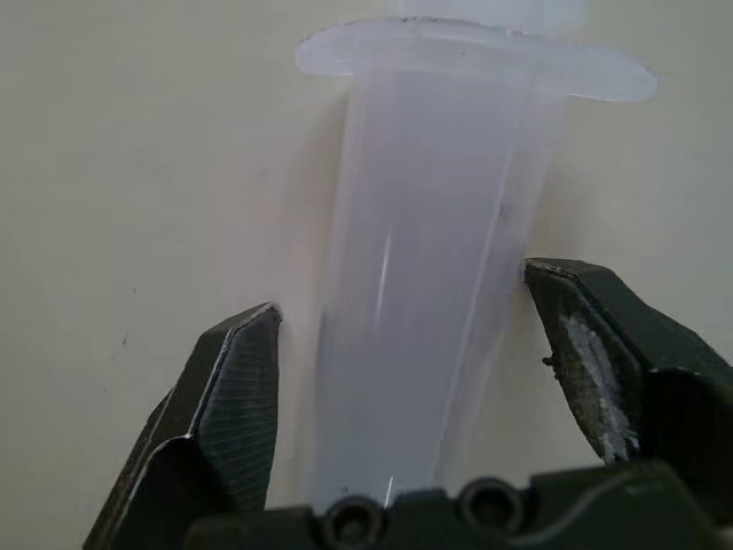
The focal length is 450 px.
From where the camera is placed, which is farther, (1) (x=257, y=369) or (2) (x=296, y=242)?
(2) (x=296, y=242)

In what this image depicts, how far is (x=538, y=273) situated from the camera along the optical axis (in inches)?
3.31

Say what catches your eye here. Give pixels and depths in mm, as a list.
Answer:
- syringe [430, 288]: 87 mm

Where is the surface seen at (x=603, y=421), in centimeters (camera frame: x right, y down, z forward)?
(3.7, 2.2, 6.9)

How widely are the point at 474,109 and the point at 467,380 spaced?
5.3 centimetres

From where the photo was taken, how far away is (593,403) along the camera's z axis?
0.07 meters

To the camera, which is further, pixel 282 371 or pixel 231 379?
pixel 282 371

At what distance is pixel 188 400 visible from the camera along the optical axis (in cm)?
6.5

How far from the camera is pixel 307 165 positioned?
110 mm

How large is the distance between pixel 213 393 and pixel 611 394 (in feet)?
0.19

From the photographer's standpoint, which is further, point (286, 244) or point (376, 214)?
point (286, 244)

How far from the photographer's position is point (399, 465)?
9.5 cm

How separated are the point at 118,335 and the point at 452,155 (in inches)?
3.87

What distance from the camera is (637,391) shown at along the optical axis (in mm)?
61

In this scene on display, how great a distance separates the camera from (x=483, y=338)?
92mm

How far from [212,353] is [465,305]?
0.05 metres

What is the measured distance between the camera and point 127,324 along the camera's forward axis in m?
0.12

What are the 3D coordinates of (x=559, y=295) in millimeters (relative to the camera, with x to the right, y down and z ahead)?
(35, 3, 78)
